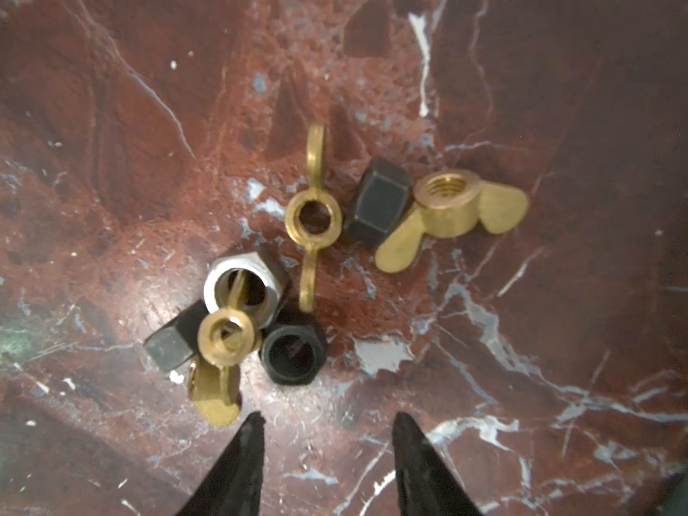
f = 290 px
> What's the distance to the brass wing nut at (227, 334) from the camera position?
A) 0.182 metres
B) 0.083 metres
B
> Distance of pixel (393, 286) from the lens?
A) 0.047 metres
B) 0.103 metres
B
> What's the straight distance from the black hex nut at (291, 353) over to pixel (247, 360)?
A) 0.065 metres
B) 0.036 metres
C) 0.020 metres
C
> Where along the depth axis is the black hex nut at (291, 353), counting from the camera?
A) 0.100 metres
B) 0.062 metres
A
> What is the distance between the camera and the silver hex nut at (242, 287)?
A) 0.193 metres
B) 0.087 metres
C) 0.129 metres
B
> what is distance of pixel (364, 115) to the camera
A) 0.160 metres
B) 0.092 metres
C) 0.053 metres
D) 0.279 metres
B
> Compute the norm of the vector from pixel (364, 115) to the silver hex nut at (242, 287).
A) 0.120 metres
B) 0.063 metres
B
